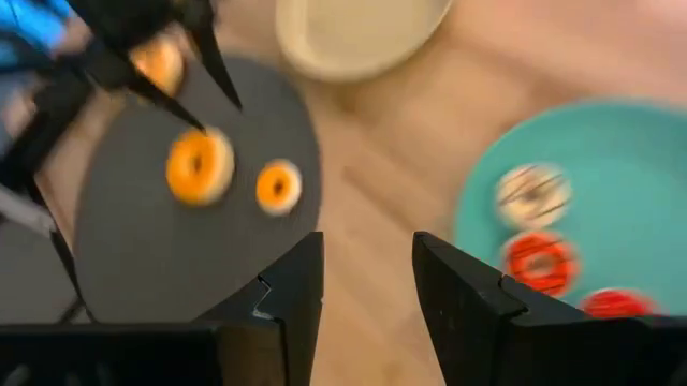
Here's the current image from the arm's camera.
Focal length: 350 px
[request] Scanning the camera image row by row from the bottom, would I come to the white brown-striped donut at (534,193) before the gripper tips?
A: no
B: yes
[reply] A
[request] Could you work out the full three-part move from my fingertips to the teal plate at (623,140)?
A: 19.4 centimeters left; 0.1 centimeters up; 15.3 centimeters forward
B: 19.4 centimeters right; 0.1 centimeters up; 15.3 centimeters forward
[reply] B
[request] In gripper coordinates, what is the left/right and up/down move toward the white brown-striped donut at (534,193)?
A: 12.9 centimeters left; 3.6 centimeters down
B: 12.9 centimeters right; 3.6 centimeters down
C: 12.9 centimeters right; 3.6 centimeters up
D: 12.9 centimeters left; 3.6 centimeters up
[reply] B
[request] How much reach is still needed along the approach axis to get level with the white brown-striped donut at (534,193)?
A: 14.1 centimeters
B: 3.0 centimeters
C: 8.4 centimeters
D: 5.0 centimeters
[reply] A
